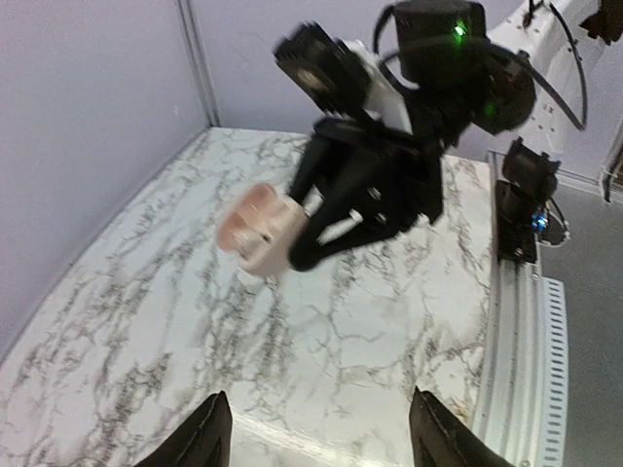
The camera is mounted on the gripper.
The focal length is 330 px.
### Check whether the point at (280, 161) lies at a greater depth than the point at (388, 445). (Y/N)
Y

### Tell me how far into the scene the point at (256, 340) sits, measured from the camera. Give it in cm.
The point at (256, 340) lies at roughly 40.2cm from the camera.

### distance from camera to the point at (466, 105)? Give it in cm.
The camera sees the point at (466, 105) at a depth of 23.8cm.

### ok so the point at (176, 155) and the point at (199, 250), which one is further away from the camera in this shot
Of the point at (176, 155) and the point at (199, 250), the one with the larger depth is the point at (176, 155).

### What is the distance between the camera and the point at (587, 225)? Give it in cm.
The point at (587, 225) sits 47.8cm from the camera.

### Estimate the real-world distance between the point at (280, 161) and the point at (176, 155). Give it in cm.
The point at (176, 155) lies at a distance from the point at (280, 161) of about 28.8cm.

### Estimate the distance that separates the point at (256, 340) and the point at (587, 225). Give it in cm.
A straight line from the point at (256, 340) to the point at (587, 225) would be 61.4cm long.

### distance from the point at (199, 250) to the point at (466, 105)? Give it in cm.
The distance from the point at (199, 250) to the point at (466, 105) is 44.4cm.

